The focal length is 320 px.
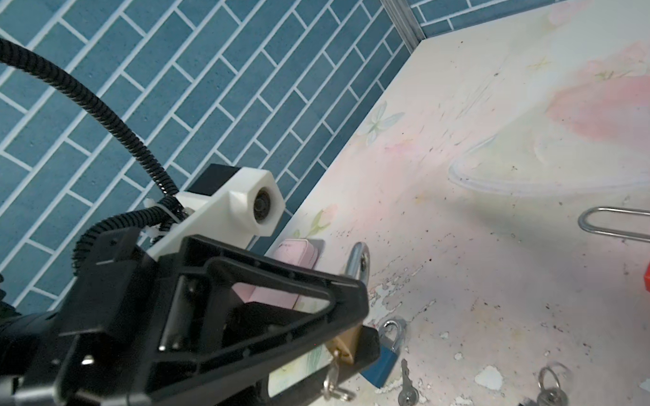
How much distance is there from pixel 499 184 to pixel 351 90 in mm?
468

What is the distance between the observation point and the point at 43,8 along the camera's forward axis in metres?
0.523

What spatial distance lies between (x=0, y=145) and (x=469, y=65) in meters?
0.694

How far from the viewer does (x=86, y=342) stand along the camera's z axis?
4.31 inches

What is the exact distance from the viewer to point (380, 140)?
0.582 m

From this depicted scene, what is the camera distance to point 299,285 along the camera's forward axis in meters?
0.131

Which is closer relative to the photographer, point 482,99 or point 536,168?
point 536,168

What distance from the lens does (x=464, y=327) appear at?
0.267 meters

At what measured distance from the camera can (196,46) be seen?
0.602 meters

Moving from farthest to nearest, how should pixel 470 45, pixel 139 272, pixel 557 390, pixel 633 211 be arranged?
pixel 470 45
pixel 633 211
pixel 557 390
pixel 139 272

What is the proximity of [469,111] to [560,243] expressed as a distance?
252 millimetres

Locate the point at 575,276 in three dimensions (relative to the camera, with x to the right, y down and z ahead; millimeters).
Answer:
(199, 54, 227)

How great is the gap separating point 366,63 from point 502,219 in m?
0.534

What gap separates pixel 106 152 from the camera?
22.72 inches

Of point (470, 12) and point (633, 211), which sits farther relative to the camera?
point (470, 12)

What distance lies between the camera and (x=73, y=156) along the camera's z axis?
0.561 meters

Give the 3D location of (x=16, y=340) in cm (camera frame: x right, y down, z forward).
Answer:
(-12.6, 5.4, 14.5)
